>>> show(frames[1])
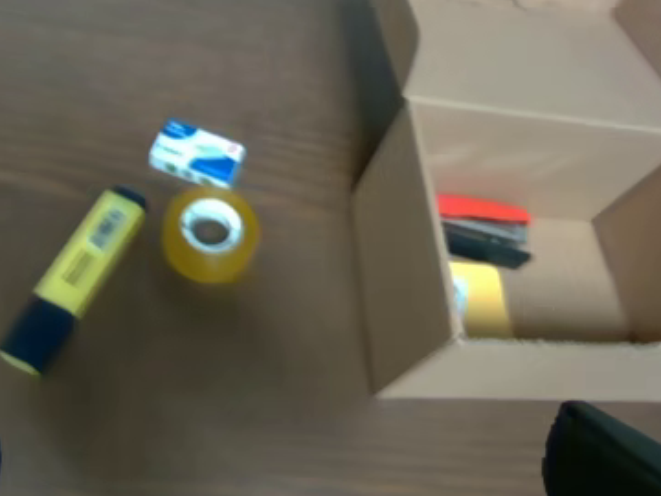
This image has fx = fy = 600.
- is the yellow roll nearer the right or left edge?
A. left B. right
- A.
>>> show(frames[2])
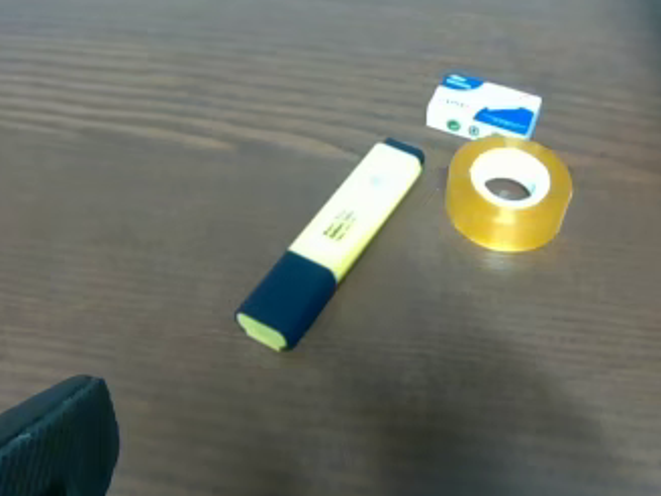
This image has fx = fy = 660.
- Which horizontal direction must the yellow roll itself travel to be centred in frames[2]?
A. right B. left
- B.
